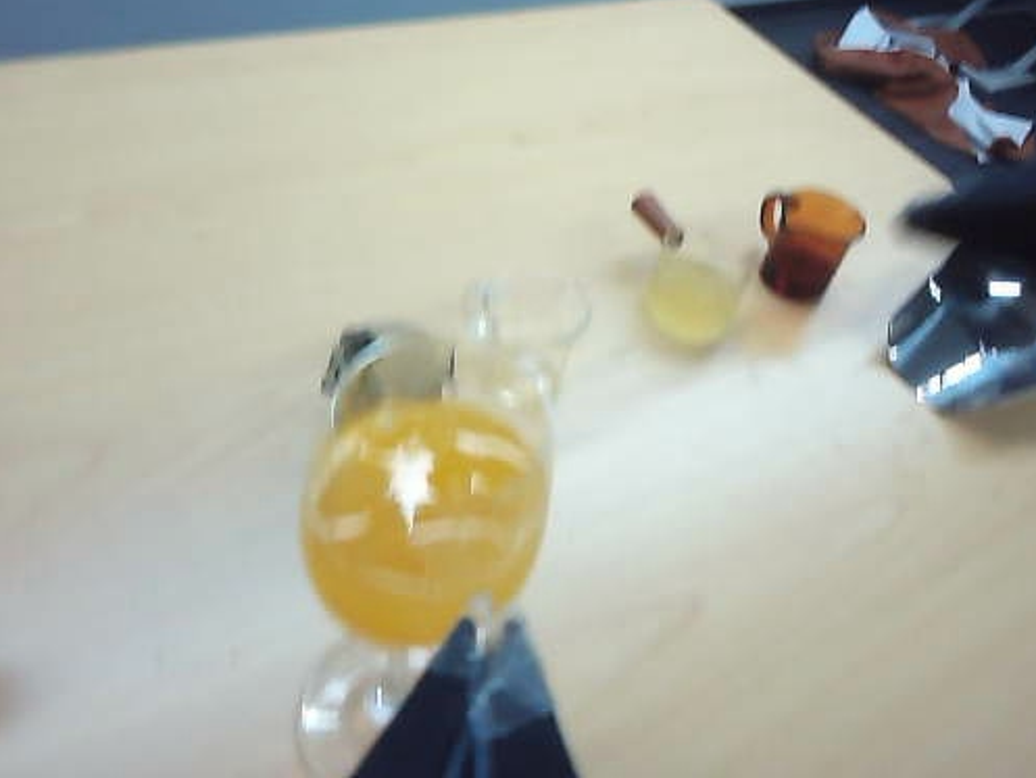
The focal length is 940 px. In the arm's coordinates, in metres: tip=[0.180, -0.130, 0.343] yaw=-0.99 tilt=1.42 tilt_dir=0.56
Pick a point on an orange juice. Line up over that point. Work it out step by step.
Orange juice: at (426, 495)
Spot straight below the gripper: below the picture
Error right in the picture ≈ -0.018 m
Error up in the picture ≈ 0.130 m
Picture right, in the arm's axes = (cos(yaw), sin(yaw)) = (cos(-0.99), sin(-0.99)) = (0.549, -0.836)
Picture up, in the arm's axes = (-sin(yaw), cos(yaw)) = (0.836, 0.549)
Move = error right × picture right + error up × picture up = -0.018 × (0.549, -0.836) + 0.130 × (0.836, 0.549) = (0.099, 0.086) m
Target = tip + move = (0.180, -0.130) + (0.099, 0.086) = (0.279, -0.044) m
Distance to move = √(0.099² + 0.086²) = 0.131 m
Lined up to begin with (within 0.02 m)? 0.131 ≥ 0.02, so no
